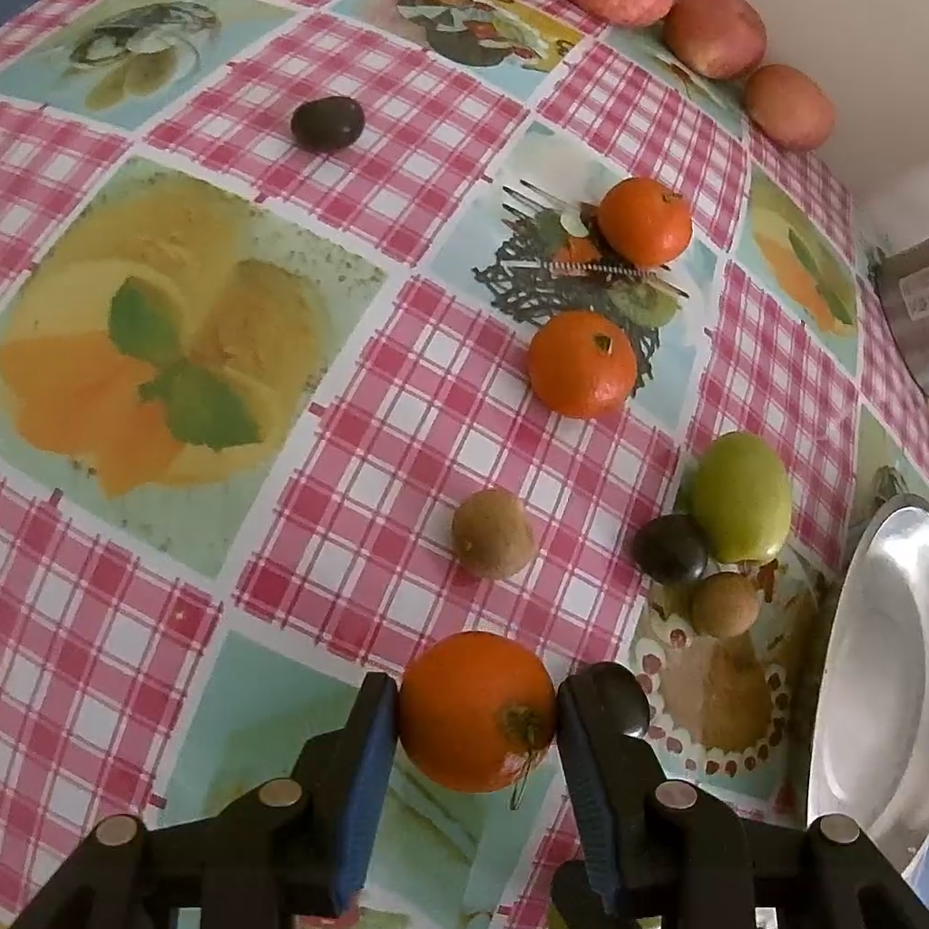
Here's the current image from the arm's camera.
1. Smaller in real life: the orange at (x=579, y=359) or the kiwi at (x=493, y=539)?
the kiwi
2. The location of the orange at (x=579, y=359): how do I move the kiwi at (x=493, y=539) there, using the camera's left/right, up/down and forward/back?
right by 0.027 metres; up by 0.056 metres; forward by 0.009 metres
